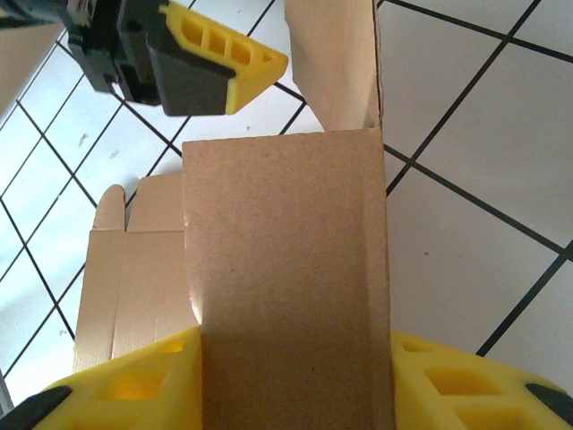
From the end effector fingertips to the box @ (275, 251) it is 2.8 centimeters.
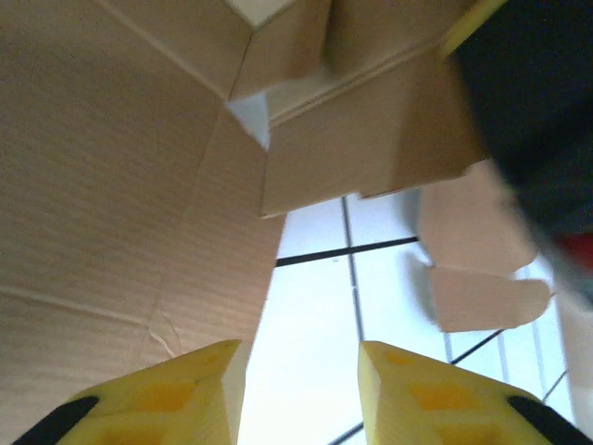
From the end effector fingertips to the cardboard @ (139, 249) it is 8.0 centimeters.
